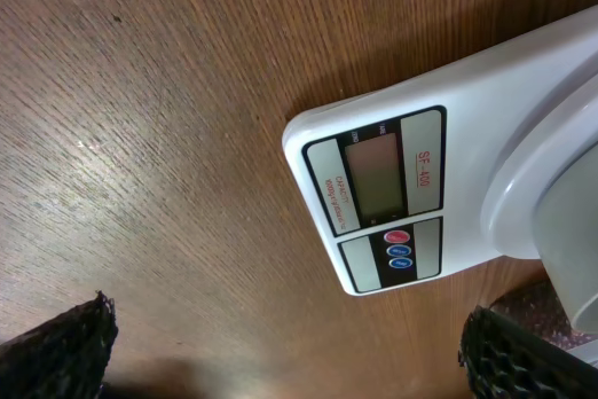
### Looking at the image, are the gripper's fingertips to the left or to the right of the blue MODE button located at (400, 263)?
left

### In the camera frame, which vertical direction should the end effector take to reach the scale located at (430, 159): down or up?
up

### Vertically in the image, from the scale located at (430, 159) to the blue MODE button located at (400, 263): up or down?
down

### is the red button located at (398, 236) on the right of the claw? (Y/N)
Y

